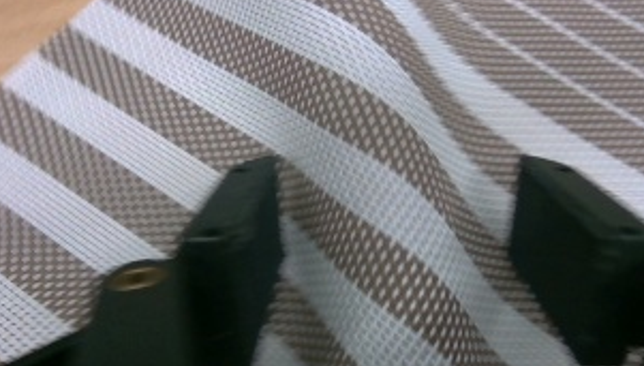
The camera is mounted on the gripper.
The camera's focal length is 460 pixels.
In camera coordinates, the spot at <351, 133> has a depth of 0.104m.
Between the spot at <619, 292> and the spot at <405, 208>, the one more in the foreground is the spot at <619, 292>.
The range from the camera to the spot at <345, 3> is 0.120m.
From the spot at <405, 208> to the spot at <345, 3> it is 0.058m.
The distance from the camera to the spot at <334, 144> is 0.106m.
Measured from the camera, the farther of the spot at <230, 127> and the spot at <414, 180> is the spot at <230, 127>.
